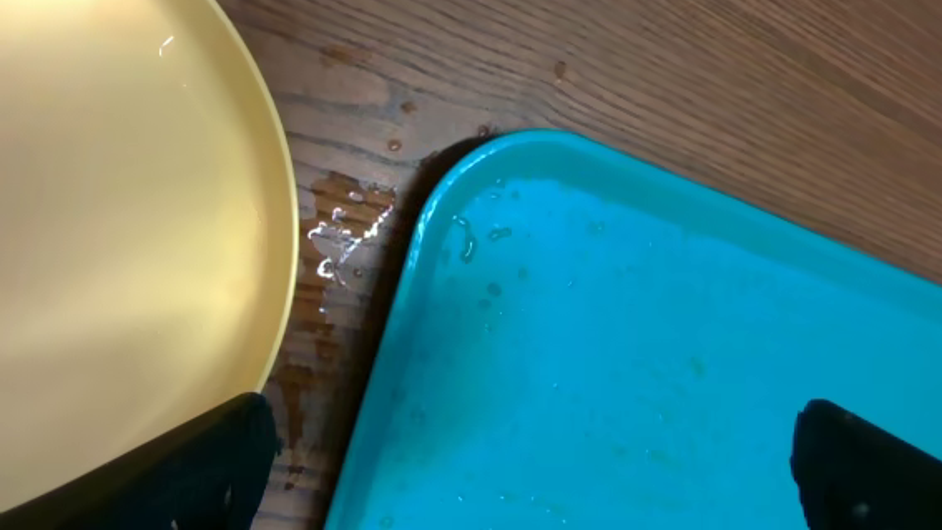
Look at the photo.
the pale yellow-green round shallow plate near (x=117, y=181) left-right offset: 0.114m left
the large turquoise-blue rectangular plastic tray near (x=665, y=364) z distance from camera: 0.229m
vertical aim offset for the pale yellow-green round shallow plate near (x=117, y=181), gripper frame: 0.020m up
end effector to the pale yellow-green round shallow plate near (x=117, y=181) axial: 0.066m
